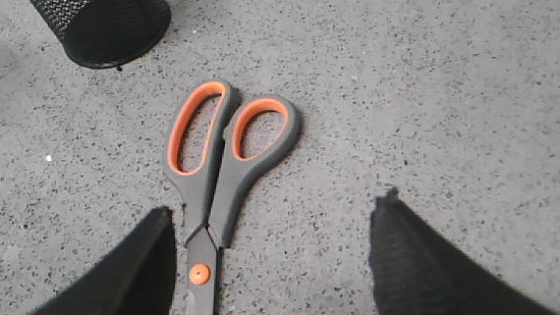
**Question:** State the distance between the gripper fingertips and the scissors. (Unit: centimeters)
**Answer:** 16.0 cm

